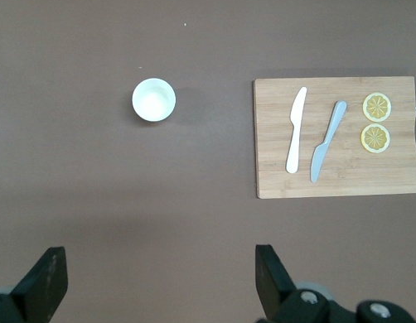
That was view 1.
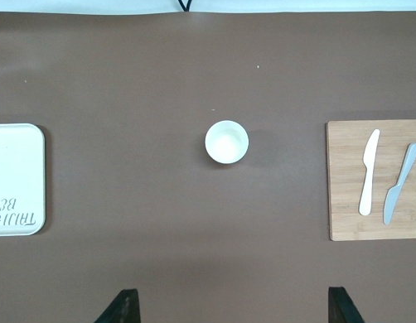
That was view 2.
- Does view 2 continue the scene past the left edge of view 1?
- Yes.
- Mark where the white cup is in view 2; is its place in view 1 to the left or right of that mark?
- Left.
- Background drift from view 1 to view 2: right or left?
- Right.
